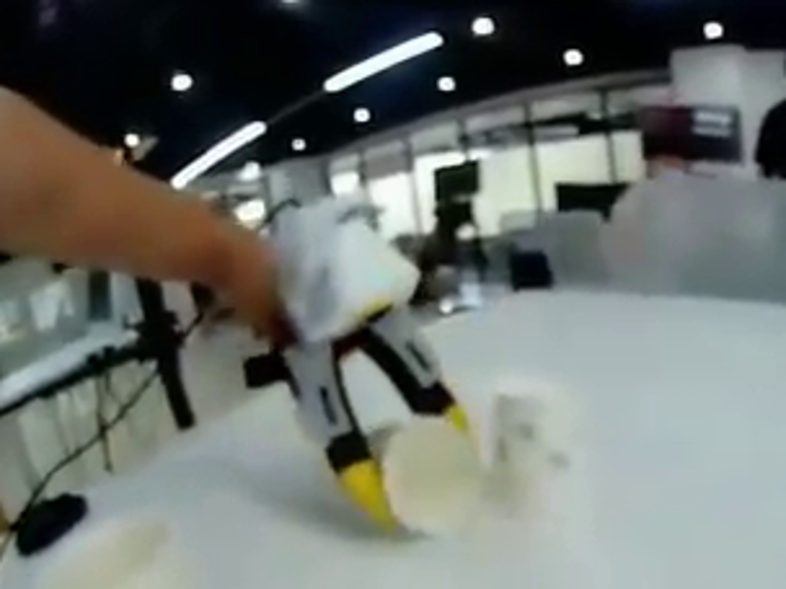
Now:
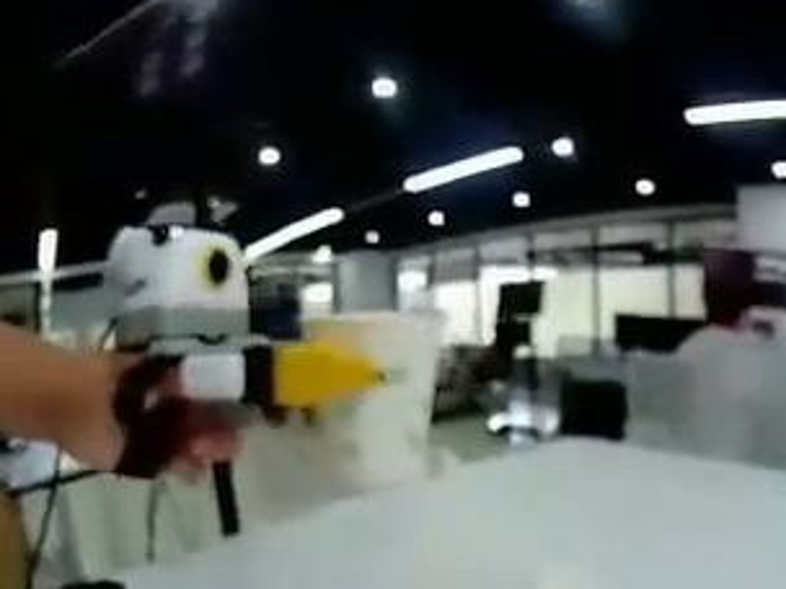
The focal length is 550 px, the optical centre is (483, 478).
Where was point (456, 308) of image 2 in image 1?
[393, 201]
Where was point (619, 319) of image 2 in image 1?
[560, 188]
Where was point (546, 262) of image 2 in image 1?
[480, 144]
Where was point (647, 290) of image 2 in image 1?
[586, 159]
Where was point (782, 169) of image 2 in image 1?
[714, 30]
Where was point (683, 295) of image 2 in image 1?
[624, 161]
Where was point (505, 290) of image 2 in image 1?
[440, 174]
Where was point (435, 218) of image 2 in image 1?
[360, 115]
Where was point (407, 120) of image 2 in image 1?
[318, 20]
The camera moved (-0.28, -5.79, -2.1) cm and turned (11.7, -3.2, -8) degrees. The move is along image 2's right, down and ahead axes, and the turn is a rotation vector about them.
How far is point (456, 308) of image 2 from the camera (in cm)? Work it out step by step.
In image 1: (393, 201)
Lens distortion: too large to triangulate
Depth by eye ≈ 581.6 cm
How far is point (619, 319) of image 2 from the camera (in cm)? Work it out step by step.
In image 1: (560, 188)
Lens distortion: too large to triangulate
Depth by eye ≈ 527.8 cm
